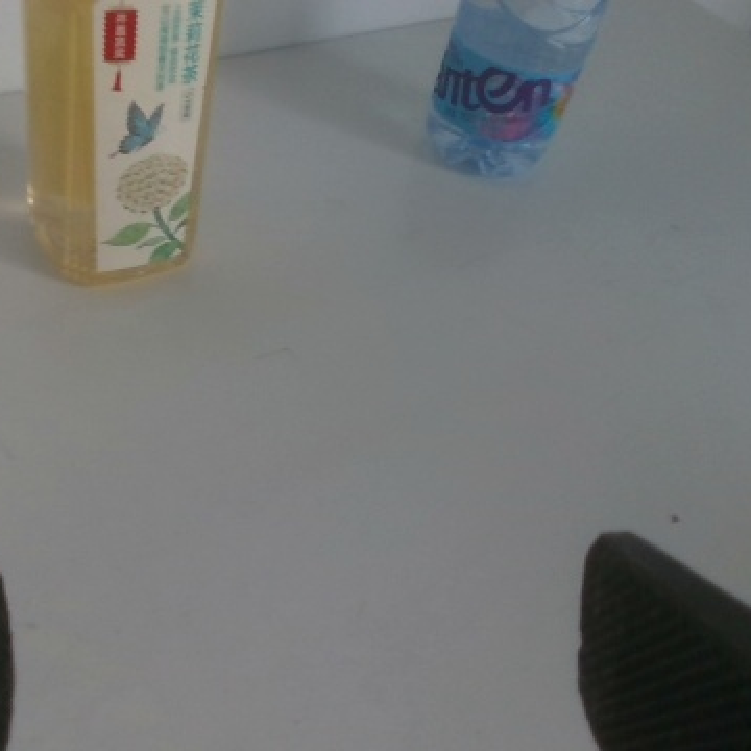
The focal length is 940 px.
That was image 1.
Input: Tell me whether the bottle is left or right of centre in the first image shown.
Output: Left.
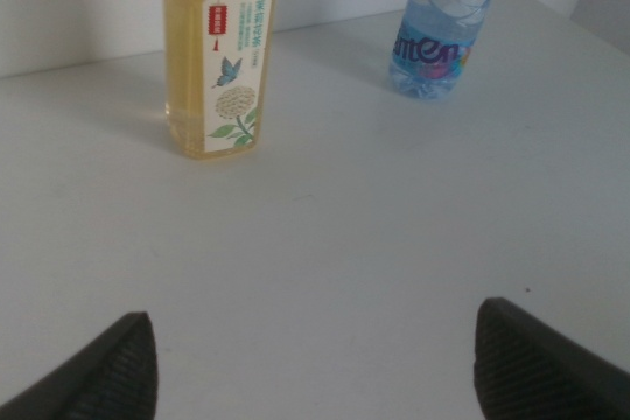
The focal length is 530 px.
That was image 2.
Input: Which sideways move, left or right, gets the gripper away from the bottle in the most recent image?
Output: Right.
